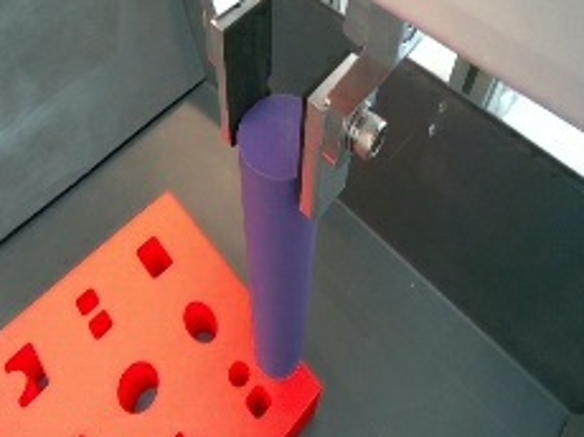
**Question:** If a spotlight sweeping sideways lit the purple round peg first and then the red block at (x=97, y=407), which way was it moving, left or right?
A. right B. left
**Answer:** B.

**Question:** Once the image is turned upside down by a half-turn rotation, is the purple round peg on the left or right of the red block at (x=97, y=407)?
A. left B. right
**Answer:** A.

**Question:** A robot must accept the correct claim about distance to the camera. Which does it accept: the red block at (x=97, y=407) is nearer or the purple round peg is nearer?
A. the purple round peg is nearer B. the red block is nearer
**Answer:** A.

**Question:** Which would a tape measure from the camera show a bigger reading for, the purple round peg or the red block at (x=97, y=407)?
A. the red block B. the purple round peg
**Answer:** A.

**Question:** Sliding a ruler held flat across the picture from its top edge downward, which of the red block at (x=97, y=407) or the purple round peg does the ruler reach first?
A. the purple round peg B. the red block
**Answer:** A.

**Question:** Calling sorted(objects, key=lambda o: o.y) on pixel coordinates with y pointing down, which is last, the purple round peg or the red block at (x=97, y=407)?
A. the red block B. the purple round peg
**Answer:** A.

